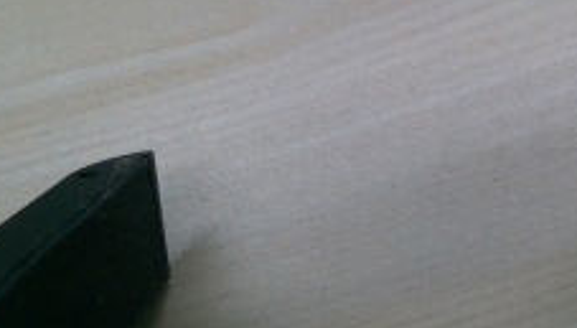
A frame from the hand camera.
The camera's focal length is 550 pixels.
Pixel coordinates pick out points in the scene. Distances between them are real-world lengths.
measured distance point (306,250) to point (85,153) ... 5 centimetres.
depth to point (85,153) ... 12 centimetres.
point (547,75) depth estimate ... 11 centimetres.
